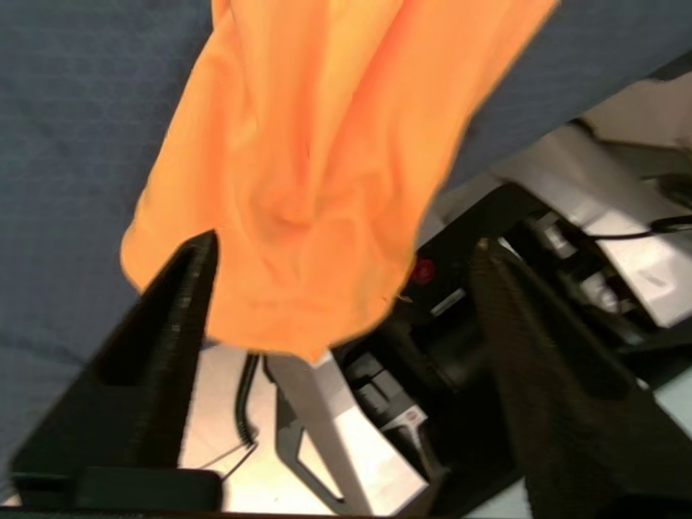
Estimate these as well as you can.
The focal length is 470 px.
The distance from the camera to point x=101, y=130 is 163 mm.
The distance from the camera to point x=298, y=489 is 892 mm.
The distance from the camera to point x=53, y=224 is 174 mm.
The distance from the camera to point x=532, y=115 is 221 mm.
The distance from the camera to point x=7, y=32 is 146 mm.
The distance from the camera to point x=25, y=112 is 156 mm.
